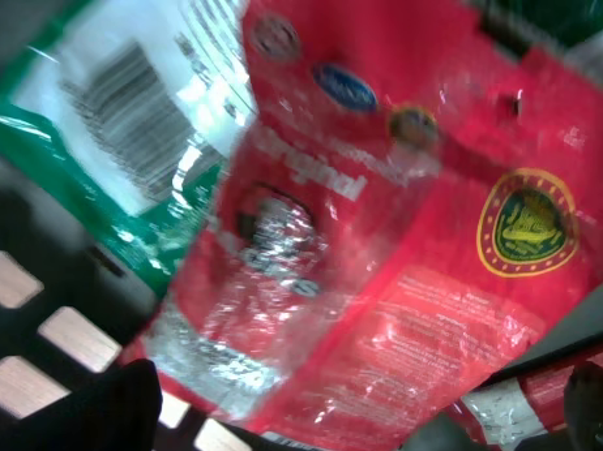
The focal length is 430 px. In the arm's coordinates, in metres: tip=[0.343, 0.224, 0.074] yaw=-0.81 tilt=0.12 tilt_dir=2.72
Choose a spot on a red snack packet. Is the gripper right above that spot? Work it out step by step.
Red snack packet: at (428, 213)
Where the gripper would land: (363, 326)
Offset right in the image ≈ 0.014 m
Offset up in the image ≈ 0.034 m
Image right, in the arm's axes = (cos(yaw), sin(yaw)) = (cos(-0.81), sin(-0.81)) = (0.689, -0.724)
Image up, in the arm's axes = (-sin(yaw), cos(yaw)) = (0.724, 0.689)
Move = offset right × image right + offset up × image up = 0.014 × (0.689, -0.724) + 0.034 × (0.724, 0.689) = (0.034, 0.013) m
Target = tip + move = (0.343, 0.224) + (0.034, 0.013) = (0.377, 0.237) m
Distance to move = √(0.034² + 0.013²) = 0.036 m
Lined up (within 0.02 m)? 0.036 ≥ 0.02, so no
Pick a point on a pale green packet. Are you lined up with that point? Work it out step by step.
Pale green packet: at (115, 112)
Where the gripper would land: (363, 326)
Offset right in the image ≈ -0.073 m
Offset up in the image ≈ 0.048 m
Image right, in the arm's axes = (cos(yaw), sin(yaw)) = (cos(-0.81), sin(-0.81)) = (0.689, -0.724)
Image up, in the arm's axes = (-sin(yaw), cos(yaw)) = (0.724, 0.689)
Move = offset right × image right + offset up × image up = -0.073 × (0.689, -0.724) + 0.048 × (0.724, 0.689) = (-0.016, 0.086) m
Target = tip + move = (0.343, 0.224) + (-0.016, 0.086) = (0.327, 0.310) m
Distance to move = √((-0.016)² + 0.086²) = 0.087 m
Lined up (within 0.02 m)? 0.087 ≥ 0.02, so no
